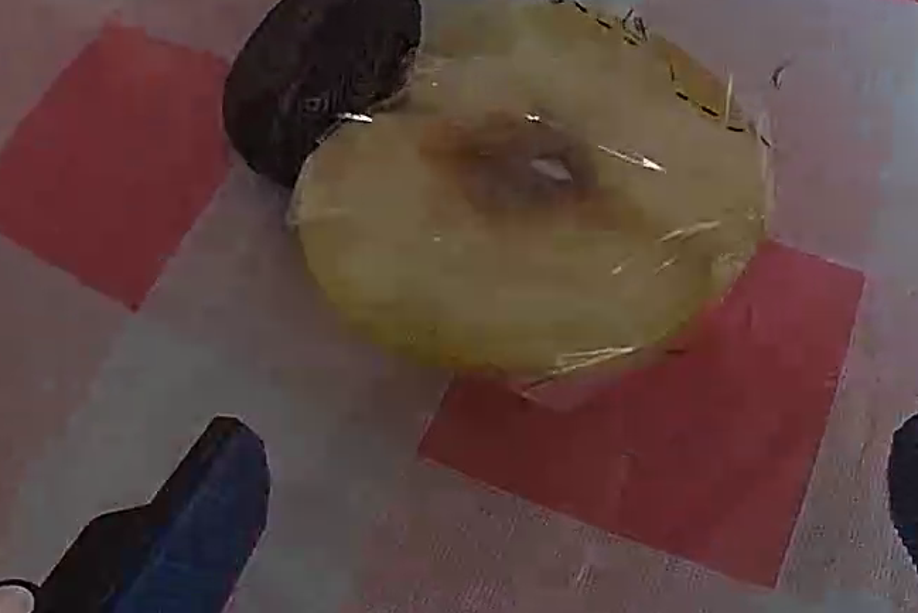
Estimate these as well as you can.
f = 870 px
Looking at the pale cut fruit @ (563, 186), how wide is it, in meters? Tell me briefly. Maybe 0.06 m.
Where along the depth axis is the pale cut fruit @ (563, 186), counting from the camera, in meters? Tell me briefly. About 0.12 m from the camera.
